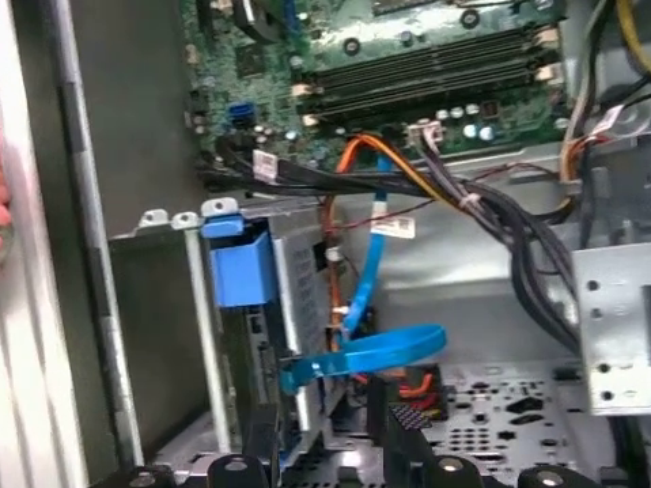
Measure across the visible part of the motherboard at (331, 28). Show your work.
Physical span ≈ 24.7 cm
Edge pixels: (185, 28), (556, 28)
Span in the image = 556 − 185 = 371 px
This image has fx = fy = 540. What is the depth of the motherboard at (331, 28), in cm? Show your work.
Depth = focal length × physical span ÷ span in the image = 540 × 24.7 ÷ 371 = 36.0 cm
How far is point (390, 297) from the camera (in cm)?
37.7
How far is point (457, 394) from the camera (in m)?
0.338
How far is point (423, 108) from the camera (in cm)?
33.9
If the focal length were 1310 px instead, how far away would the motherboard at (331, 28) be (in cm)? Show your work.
Depth = focal length × physical span ÷ span in the image = 1310 × 24.7 ÷ 371 = 87.2 cm
